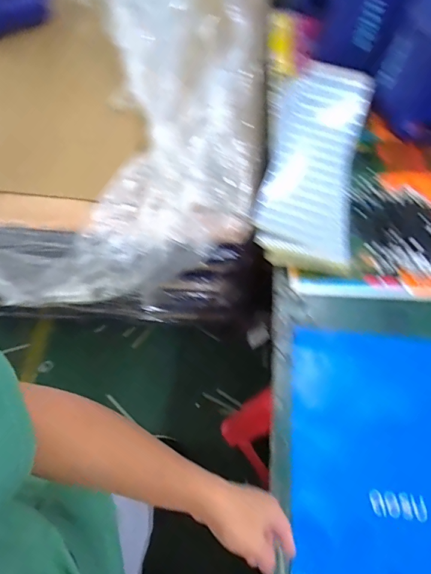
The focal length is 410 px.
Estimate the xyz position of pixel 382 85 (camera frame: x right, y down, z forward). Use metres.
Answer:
(0.332, -0.401, 0.814)

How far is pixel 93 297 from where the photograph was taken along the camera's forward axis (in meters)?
0.906

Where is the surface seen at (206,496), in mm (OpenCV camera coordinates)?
(-9, 213, 415)

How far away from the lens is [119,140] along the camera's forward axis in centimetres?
100.0

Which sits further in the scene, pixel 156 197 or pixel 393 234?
pixel 156 197

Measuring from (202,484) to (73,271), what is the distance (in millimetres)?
559

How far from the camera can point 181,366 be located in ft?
4.256

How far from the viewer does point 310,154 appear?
0.791m

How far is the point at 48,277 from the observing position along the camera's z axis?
0.888 metres

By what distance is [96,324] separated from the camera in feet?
4.499

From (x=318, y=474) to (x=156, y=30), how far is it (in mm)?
954

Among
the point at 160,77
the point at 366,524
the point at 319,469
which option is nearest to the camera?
the point at 366,524

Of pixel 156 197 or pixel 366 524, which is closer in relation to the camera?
pixel 366 524

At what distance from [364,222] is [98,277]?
1.770 feet

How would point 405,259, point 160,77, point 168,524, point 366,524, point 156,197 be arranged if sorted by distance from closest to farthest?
point 366,524
point 405,259
point 156,197
point 160,77
point 168,524

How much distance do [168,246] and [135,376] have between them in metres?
0.661

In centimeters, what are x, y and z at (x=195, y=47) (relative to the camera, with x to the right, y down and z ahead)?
(-4.5, -53.3, 90.9)

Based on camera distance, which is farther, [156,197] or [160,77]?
[160,77]

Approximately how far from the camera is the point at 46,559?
312 mm

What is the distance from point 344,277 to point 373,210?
150mm

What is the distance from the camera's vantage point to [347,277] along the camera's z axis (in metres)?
0.691

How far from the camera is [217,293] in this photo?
1017 millimetres

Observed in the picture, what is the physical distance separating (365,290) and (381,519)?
13.13 inches
